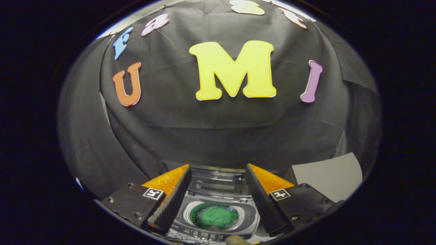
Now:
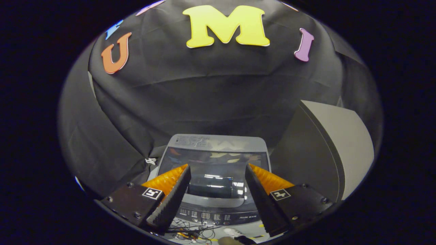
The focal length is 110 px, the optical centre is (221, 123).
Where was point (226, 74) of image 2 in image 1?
[233, 126]
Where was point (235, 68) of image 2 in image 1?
[242, 120]
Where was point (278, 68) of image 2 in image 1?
[284, 116]
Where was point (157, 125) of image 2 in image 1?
[168, 160]
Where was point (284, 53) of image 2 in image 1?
[291, 100]
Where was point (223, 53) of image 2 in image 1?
[230, 106]
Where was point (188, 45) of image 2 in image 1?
[197, 97]
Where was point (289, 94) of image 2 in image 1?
[293, 138]
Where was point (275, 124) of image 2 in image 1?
[278, 164]
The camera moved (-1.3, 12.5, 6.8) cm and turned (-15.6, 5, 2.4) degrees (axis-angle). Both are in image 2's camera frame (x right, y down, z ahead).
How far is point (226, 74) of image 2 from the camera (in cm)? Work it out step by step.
Same point in image 1: (233, 126)
Lens distortion: too large to triangulate
Depth ≈ 45.1 cm
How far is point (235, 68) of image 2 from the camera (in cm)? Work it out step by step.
Same point in image 1: (242, 120)
Lens distortion: too large to triangulate
Depth ≈ 42.9 cm
